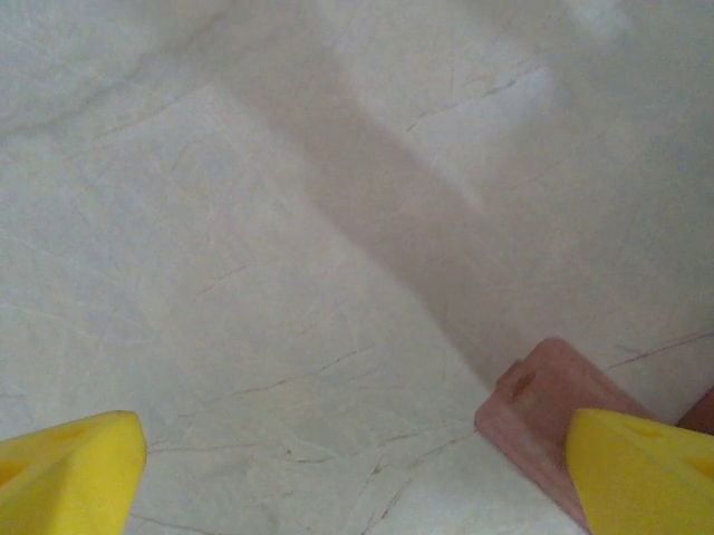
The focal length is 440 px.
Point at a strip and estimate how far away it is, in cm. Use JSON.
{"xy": [537, 407], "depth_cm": 11.4}
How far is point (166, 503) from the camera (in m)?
0.127
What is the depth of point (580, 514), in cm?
11.2
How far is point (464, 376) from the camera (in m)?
0.117
